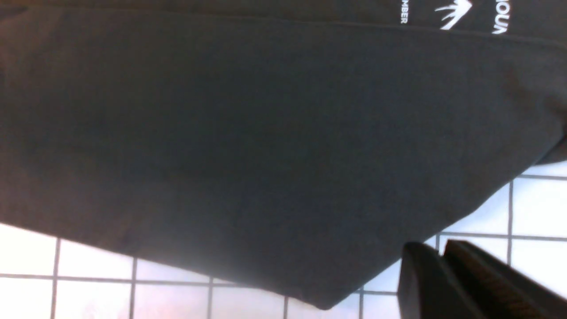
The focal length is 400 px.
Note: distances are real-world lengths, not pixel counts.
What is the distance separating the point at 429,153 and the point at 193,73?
0.527 feet

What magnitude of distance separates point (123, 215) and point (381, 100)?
0.586 feet

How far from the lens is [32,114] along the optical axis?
25.4 cm

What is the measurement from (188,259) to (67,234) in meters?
0.076

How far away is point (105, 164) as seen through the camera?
253 mm

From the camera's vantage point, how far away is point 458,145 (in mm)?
260

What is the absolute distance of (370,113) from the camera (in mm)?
261

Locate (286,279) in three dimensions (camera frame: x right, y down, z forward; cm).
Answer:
(-0.3, 7.0, 25.0)

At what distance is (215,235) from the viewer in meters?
0.252

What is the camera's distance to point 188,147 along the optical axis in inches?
10.06

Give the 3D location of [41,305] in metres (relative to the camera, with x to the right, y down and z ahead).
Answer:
(-0.152, 0.085, 0.245)

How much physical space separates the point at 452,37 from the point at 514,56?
43mm

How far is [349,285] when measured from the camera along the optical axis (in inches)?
9.84

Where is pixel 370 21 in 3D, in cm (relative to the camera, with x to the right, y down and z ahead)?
(5.2, -9.6, 26.6)

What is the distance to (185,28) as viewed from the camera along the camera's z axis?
26.2 centimetres

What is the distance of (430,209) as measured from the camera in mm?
256

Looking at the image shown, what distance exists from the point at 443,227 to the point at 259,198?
0.118 m

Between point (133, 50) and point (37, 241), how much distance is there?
133mm
